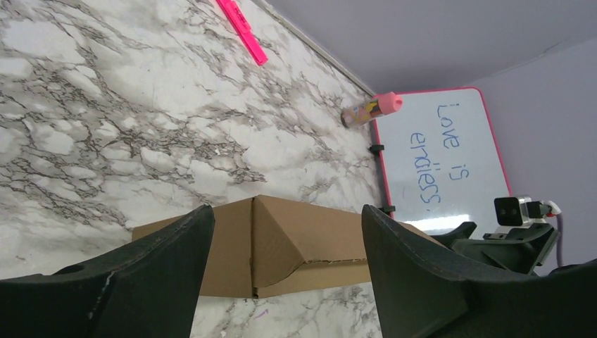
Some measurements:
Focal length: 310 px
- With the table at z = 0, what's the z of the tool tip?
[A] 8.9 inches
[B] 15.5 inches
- [A]
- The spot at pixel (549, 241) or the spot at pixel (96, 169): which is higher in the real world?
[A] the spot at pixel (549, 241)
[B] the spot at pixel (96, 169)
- [A]
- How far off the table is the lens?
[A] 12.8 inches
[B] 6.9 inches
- [A]
